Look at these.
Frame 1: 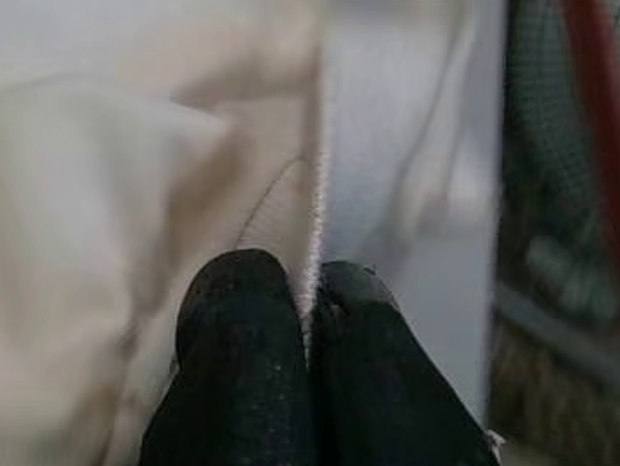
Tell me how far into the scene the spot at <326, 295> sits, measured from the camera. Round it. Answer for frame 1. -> Approx. 0.08 metres
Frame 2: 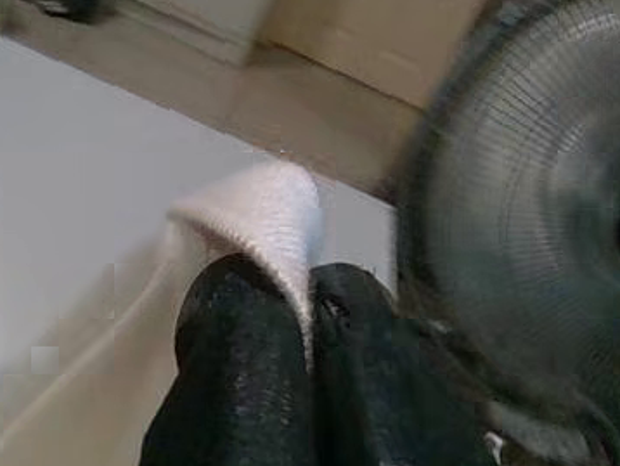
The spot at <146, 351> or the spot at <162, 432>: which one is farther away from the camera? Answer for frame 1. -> The spot at <146, 351>
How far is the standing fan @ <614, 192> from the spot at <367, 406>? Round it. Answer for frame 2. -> Approx. 0.75 metres
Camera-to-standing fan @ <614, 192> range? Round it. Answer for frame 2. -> Approx. 0.75 metres
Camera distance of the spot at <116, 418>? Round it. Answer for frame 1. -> Approx. 0.08 metres
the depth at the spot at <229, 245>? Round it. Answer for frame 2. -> Approx. 0.08 metres
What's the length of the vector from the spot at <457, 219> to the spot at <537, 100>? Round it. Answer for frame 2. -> Approx. 0.15 metres
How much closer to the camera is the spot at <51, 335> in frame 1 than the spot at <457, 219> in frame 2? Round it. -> 0.72 metres
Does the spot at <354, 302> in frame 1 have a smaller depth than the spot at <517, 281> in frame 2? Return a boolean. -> True
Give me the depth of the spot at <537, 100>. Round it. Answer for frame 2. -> Approx. 0.73 metres
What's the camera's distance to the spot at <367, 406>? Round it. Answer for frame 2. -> Approx. 0.06 metres
